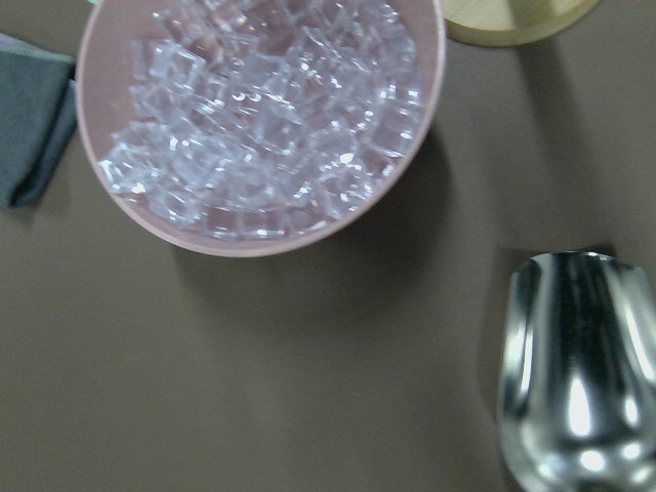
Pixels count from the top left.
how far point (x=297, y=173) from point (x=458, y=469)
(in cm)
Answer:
21.3cm.
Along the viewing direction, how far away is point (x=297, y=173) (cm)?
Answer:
27.1cm.
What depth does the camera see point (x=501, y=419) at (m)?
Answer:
0.278m.
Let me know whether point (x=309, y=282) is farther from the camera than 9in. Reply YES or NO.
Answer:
YES.
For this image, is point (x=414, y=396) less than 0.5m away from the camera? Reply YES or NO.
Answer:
YES.
